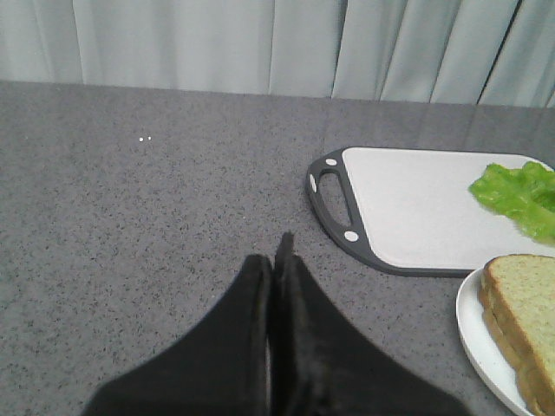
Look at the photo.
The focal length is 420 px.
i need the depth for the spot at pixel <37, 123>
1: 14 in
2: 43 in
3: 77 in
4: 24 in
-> 4
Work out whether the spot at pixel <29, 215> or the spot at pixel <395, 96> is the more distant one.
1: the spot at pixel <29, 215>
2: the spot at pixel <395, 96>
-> 2
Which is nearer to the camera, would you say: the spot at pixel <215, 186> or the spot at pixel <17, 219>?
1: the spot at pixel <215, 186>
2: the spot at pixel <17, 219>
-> 2
